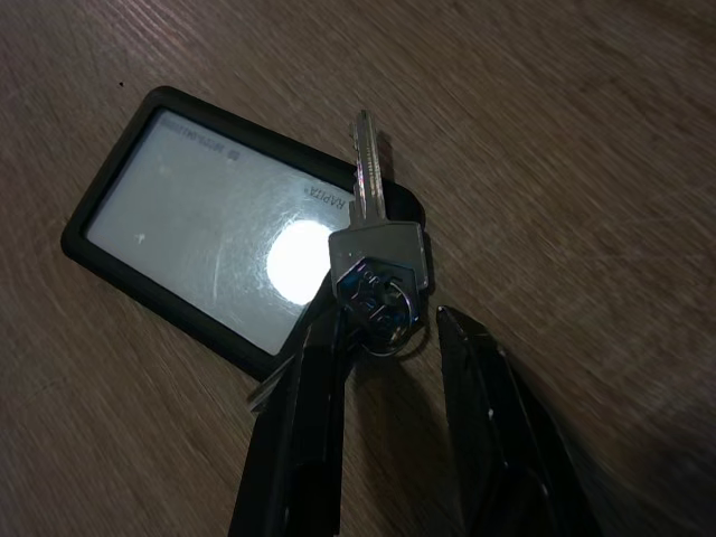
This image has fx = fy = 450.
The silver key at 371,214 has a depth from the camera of 125 millimetres.
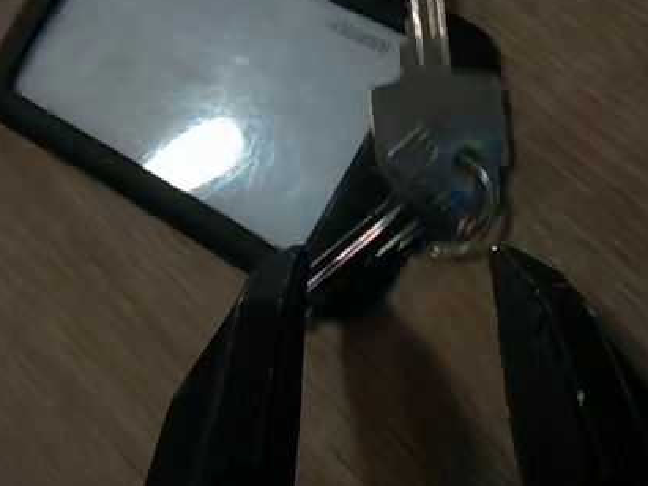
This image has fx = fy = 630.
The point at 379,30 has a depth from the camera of 130 millimetres.
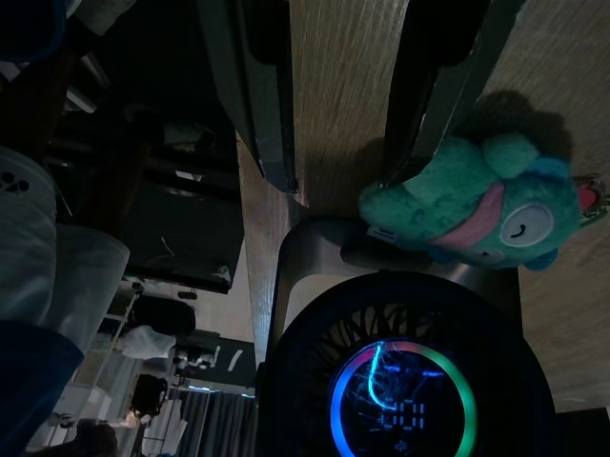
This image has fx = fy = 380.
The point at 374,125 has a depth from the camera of 190 millimetres.
